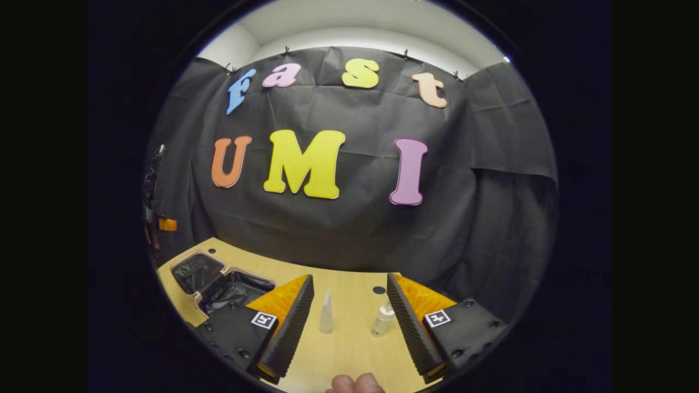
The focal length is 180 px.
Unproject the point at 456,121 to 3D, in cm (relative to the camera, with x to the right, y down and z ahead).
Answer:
(60.2, -56.1, 72.2)

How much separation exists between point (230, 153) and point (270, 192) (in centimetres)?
37.0

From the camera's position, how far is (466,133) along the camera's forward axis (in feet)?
2.487

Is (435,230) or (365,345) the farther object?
(435,230)

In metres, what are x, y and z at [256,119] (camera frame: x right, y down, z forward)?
(-0.465, -0.556, 0.734)

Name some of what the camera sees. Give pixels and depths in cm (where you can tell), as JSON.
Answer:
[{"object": "suitcase", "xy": [221, 281]}, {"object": "small clear bottle", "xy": [383, 319]}, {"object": "tabletop", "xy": [349, 355]}, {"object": "slim pointed tube", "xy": [326, 313], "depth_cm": 38.6}]

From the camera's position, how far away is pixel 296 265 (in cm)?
84.4

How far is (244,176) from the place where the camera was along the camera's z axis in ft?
2.623

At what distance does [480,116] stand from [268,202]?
1.301m

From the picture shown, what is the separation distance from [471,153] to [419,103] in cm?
42.6

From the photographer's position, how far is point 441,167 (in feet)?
2.522

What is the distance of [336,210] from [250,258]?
1.788 feet

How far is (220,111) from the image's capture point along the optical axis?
0.720 m

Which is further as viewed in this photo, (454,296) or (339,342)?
(454,296)

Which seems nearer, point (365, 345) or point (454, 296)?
point (365, 345)

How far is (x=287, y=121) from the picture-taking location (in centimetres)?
72.2

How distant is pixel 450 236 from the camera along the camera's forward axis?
0.835 metres

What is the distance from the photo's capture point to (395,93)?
0.677 meters
